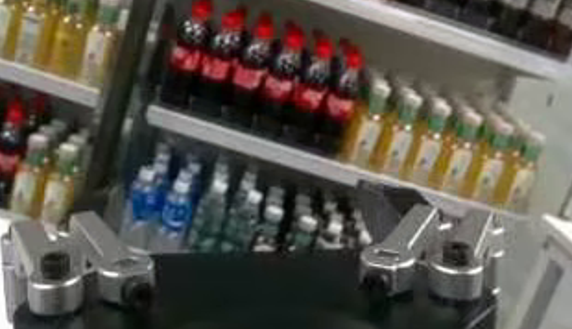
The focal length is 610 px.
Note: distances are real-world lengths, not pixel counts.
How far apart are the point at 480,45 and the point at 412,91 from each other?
0.180m

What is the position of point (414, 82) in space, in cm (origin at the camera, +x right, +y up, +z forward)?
(32.1, 20.9, 154.6)

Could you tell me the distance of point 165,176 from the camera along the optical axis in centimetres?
142.2

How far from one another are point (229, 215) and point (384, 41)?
63.9 centimetres

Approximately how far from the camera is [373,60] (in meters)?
1.644

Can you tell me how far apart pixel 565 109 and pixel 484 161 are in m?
0.214

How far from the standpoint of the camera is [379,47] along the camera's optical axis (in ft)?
5.365

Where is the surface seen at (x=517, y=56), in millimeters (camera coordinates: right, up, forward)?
(507, 238, 1350)

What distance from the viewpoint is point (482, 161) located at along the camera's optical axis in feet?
4.577

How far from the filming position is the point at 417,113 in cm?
137.3

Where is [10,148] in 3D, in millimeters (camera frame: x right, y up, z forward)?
(-613, 35, 1329)

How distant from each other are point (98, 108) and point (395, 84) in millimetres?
672

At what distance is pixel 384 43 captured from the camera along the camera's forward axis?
163.3 cm

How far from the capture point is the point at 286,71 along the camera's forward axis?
4.363ft

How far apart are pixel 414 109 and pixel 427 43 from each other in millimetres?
369

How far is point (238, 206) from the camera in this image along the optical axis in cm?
138.7

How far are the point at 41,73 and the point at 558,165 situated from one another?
1138mm

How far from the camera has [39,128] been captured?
4.587 ft
